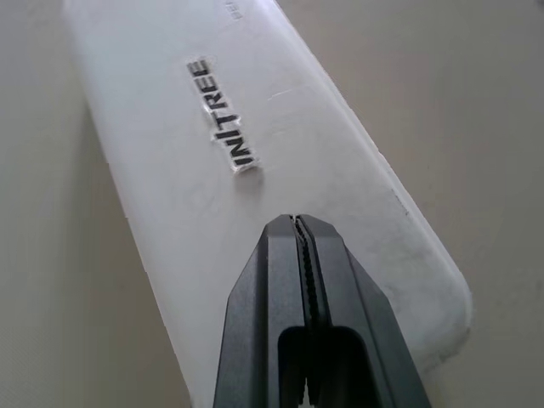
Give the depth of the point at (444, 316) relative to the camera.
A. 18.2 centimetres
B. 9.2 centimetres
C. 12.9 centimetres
B
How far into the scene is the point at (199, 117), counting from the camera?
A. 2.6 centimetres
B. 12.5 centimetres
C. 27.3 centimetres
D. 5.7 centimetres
B
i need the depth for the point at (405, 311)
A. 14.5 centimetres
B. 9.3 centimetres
B
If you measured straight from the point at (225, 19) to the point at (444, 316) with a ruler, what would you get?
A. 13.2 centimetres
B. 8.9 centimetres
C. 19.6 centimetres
A
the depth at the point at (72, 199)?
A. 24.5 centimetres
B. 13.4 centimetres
B
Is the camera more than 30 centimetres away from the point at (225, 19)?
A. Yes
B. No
B
